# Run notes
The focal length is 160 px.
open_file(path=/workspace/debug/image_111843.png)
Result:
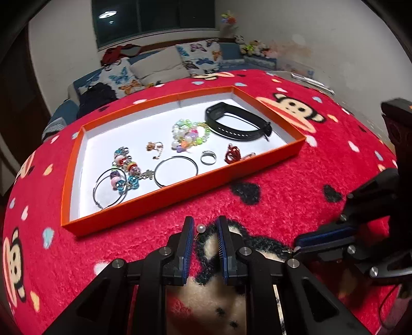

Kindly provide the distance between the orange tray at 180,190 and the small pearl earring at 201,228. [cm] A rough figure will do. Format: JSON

{"result_cm": 4}

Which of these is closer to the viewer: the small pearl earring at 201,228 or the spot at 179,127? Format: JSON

{"result": "small pearl earring at 201,228"}

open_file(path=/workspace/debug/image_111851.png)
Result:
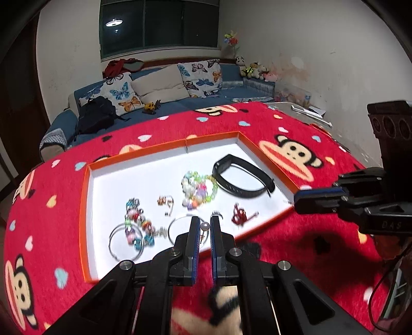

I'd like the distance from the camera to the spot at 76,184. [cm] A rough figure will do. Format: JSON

{"result_cm": 23}

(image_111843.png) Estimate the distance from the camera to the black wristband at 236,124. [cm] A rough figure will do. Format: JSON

{"result_cm": 24}

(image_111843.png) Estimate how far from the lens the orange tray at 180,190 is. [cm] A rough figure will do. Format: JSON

{"result_cm": 14}

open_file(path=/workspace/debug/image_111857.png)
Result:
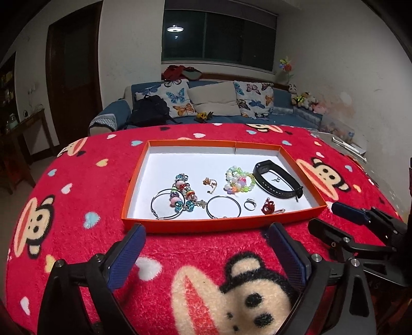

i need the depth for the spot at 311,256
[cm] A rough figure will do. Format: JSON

{"result_cm": 7}

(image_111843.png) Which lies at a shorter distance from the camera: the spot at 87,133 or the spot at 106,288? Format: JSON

{"result": "spot at 106,288"}

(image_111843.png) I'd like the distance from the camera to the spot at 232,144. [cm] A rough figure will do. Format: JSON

{"result_cm": 20}

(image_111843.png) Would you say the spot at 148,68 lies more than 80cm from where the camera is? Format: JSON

{"result": true}

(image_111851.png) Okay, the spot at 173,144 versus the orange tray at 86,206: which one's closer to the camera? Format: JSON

{"result": "orange tray at 86,206"}

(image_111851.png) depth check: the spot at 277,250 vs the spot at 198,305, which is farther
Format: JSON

{"result": "spot at 277,250"}

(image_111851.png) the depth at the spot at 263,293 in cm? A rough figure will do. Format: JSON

{"result_cm": 5}

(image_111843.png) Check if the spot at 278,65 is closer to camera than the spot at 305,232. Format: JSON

{"result": false}

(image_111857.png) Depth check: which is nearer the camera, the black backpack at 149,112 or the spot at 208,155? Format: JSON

{"result": "spot at 208,155"}

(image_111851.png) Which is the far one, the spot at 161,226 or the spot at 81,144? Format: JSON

{"result": "spot at 81,144"}

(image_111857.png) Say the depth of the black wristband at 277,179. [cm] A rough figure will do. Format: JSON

{"result_cm": 29}

